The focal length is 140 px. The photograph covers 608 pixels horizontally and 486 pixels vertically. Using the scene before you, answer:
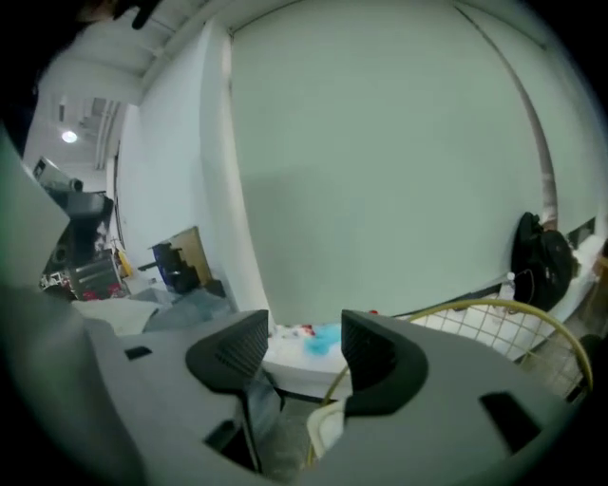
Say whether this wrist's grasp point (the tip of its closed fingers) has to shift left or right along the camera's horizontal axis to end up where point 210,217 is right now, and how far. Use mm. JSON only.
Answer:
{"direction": "left", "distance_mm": 318}

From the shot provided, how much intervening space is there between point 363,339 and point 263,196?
0.57m

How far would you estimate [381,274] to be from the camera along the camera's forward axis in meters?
0.50

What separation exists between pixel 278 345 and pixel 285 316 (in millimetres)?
160

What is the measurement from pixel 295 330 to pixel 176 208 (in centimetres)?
84.8

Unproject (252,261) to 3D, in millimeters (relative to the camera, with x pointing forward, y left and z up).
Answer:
(586, 224, -89)

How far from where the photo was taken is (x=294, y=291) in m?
0.58

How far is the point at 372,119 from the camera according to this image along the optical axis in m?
0.40

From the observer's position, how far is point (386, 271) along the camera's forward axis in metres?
0.49

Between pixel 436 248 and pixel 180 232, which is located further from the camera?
pixel 180 232

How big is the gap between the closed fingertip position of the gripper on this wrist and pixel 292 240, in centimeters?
45.3

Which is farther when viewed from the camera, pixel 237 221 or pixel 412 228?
pixel 237 221

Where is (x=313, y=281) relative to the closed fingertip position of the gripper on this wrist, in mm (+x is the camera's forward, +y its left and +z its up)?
(453, -44, -111)

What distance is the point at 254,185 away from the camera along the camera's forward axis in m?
0.55

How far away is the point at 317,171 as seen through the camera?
1.596 ft

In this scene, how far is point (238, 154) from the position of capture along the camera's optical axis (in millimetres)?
542

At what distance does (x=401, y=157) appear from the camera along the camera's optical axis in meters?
0.41

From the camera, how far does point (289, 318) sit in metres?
0.61

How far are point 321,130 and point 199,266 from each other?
699 mm

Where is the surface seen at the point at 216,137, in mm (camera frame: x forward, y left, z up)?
(461, 369, 431)

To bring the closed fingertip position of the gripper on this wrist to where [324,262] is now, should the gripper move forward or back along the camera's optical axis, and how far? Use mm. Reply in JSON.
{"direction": "forward", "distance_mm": 433}

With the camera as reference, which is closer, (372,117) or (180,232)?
(372,117)

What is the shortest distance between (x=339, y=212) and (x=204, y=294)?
1.738 feet

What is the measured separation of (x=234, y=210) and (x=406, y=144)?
699mm

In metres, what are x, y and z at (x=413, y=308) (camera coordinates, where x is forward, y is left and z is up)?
(0.490, -0.466, -0.293)
